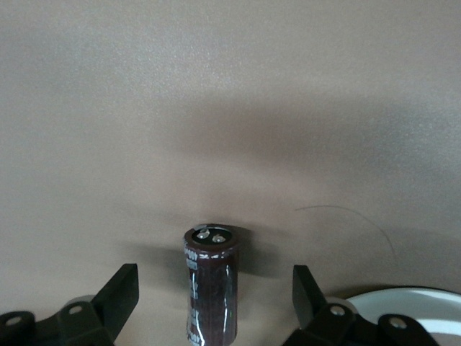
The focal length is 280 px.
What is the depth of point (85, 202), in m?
0.165
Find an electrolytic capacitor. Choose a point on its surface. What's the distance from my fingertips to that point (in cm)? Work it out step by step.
Where the fingertips would meet: pixel (215, 281), depth: about 16.4 cm
Electrolytic capacitor: pixel (210, 244), depth: about 14.0 cm
Ahead = object depth - fingertip depth = 14.0 - 16.4 = -2.4 cm
Right of the fingertips: about -0.1 cm
Down from the fingertips: about -2.8 cm
Total distance = sqrt(ahead^2 + right^2 + down^2) = sqrt((-2.4)^2 + (-0.1)^2 + (-2.8)^2) = 3.7 cm
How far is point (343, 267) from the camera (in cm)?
16.0
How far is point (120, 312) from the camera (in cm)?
12.9
